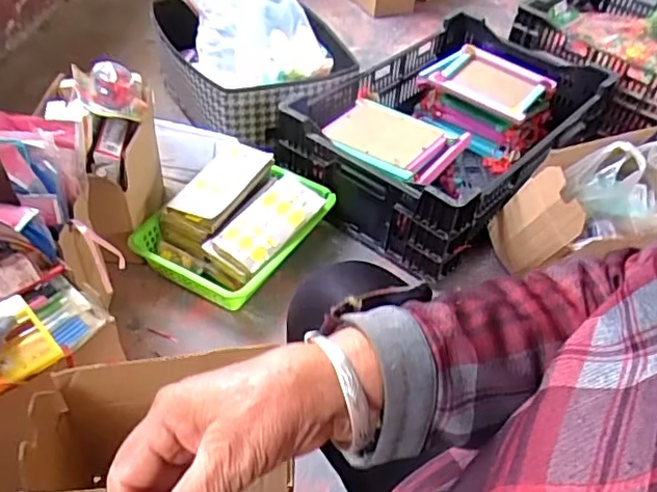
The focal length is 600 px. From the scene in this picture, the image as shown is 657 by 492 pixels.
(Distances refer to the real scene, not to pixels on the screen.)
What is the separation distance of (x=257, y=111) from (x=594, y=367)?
41.16 inches

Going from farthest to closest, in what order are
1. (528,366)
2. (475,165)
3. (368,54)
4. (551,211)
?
(368,54), (475,165), (551,211), (528,366)

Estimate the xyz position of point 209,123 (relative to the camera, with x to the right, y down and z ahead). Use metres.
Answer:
(-0.244, -0.244, 1.278)

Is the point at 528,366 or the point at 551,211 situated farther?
the point at 551,211

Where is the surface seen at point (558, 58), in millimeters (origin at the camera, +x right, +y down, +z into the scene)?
(500, -396, 1371)

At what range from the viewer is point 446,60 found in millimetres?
1391

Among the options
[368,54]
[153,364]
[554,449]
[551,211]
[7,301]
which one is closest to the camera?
[554,449]

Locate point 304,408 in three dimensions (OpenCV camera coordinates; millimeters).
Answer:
(-11, 74, 262)

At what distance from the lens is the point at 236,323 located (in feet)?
3.305

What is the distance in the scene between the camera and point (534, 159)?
1.119 m

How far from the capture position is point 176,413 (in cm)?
26.4

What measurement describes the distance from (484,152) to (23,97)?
1.107m

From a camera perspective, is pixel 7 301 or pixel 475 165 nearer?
pixel 7 301

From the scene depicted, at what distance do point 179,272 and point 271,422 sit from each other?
77.2 cm

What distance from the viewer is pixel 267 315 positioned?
3.373ft

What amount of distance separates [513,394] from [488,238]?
2.931ft

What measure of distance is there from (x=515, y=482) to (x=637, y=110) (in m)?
1.280

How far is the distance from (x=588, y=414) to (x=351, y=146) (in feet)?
2.978

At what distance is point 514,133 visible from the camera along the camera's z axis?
4.349 ft

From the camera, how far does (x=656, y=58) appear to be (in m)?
1.381

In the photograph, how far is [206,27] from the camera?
1411 millimetres

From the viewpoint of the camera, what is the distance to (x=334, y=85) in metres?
1.251

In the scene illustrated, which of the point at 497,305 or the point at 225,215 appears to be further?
the point at 225,215
